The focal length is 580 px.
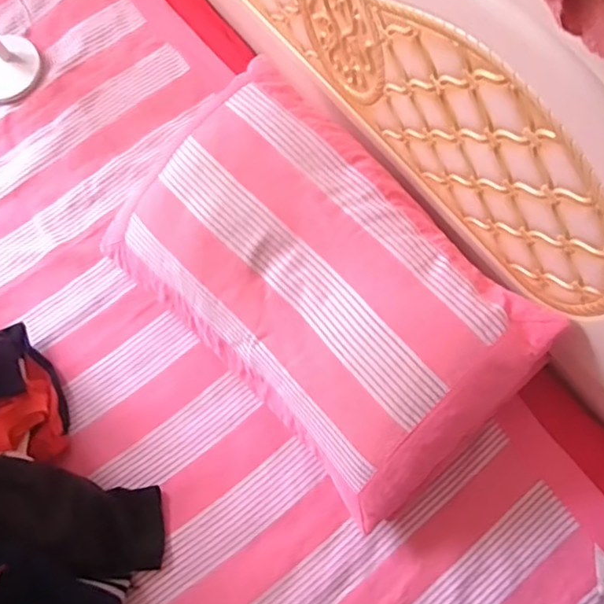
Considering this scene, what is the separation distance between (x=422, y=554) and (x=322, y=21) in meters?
0.795

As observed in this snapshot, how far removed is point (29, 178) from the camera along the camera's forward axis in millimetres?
1166

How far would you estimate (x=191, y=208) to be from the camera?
0.917 metres

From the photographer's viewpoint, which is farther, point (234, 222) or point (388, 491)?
point (234, 222)

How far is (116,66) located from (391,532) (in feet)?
3.332

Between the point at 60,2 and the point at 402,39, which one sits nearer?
the point at 402,39

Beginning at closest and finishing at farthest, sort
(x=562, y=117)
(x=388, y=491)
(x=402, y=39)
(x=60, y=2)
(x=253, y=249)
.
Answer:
(x=562, y=117), (x=402, y=39), (x=388, y=491), (x=253, y=249), (x=60, y=2)

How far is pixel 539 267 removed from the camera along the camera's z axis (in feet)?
2.459

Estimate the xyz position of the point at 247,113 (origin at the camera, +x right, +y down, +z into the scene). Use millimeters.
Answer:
(-78, -285, 924)

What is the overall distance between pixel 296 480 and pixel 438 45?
25.94 inches

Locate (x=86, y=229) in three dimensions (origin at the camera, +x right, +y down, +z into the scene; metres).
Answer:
(-0.384, -0.127, 1.108)

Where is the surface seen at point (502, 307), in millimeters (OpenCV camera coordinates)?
(269, 10, 757)

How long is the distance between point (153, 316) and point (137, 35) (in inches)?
22.65

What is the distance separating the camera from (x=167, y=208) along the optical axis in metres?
0.933

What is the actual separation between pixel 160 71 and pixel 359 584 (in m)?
0.989

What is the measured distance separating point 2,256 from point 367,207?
2.247ft

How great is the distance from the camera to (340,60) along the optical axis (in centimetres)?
88.1

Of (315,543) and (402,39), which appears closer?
(402,39)

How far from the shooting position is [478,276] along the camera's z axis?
2.635ft

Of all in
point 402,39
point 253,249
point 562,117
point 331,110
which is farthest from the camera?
point 331,110

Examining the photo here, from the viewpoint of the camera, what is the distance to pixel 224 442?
3.194ft

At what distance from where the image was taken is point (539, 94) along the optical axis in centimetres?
56.0

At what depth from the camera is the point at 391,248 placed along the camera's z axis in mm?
816
